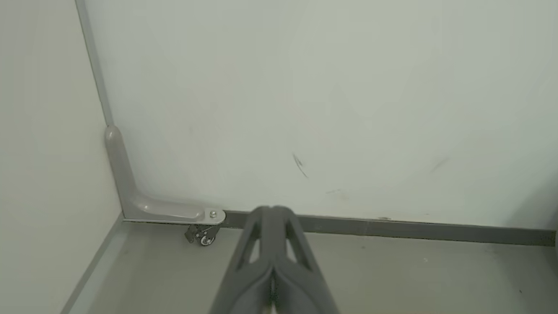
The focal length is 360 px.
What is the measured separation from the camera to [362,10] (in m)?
0.51

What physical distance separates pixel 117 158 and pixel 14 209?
0.22 meters

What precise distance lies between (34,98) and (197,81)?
0.24 m

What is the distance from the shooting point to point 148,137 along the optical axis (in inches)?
25.39

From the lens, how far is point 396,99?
1.920ft

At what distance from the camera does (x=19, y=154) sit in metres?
0.41

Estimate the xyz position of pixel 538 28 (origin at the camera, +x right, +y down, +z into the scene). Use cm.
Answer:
(38.7, -19.1, 50.8)

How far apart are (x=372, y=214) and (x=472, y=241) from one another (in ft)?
0.77

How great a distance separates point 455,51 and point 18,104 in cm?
59.9

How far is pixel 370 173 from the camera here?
67.3cm

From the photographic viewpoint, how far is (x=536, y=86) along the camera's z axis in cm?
55.6

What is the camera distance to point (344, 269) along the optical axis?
676 millimetres

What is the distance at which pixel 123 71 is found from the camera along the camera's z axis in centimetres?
57.6

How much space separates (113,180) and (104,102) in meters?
0.14

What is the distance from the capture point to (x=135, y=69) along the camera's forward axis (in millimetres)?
575

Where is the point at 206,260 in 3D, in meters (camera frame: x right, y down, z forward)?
(-0.140, 0.205, 0.681)

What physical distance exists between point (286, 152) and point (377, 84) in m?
0.20

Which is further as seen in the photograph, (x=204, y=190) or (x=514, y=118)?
(x=204, y=190)

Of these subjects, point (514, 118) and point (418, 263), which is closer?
point (514, 118)

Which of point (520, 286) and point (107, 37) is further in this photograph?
point (520, 286)

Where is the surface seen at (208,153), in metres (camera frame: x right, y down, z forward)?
(-0.131, -0.006, 0.660)
